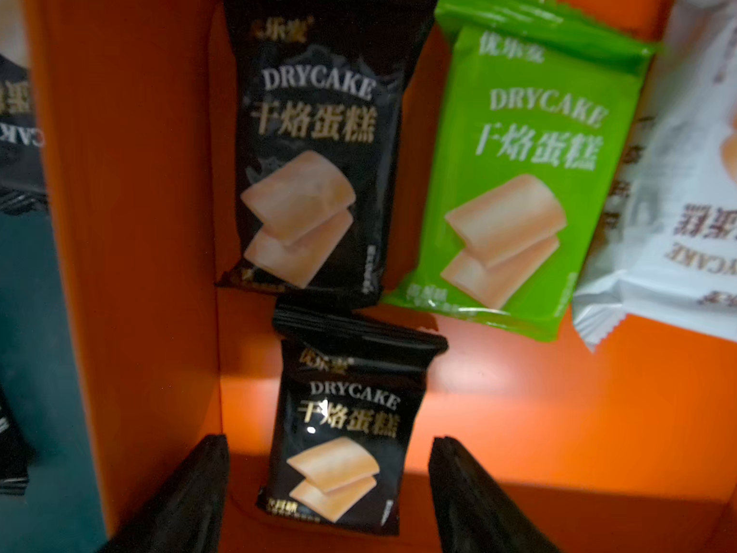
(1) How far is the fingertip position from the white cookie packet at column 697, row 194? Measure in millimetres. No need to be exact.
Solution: 111 mm.
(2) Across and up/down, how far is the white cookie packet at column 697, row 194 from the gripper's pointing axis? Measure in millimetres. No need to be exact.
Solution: Right: 86 mm, up: 70 mm.
